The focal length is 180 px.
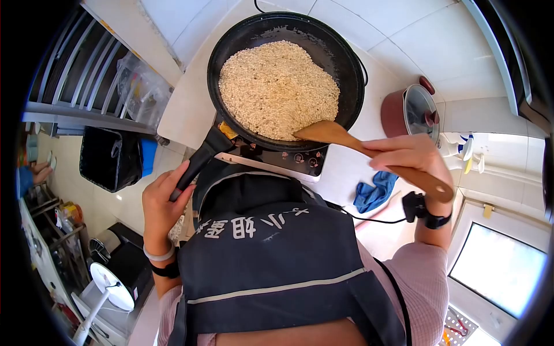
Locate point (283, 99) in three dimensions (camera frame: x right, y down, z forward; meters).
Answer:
(-0.007, -0.170, 0.361)

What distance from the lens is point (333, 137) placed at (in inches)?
11.20

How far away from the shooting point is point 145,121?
0.76m

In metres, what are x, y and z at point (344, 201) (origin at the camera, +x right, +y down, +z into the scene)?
(0.185, 0.077, 0.551)

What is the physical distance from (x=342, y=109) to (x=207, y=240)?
0.38m

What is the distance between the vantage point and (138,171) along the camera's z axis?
843mm

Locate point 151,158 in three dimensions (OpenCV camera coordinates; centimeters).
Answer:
(-102.8, -14.6, 104.8)

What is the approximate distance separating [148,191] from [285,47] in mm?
426

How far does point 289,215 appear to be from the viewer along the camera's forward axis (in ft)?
0.81

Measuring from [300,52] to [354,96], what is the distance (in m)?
0.17

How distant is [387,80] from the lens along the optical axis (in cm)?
56.2

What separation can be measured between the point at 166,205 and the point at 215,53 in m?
0.29

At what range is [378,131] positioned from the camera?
0.63 meters

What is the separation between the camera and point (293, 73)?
35.0 cm

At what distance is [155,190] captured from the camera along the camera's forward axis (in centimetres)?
21.5

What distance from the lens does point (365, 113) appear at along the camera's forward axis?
25.47 inches
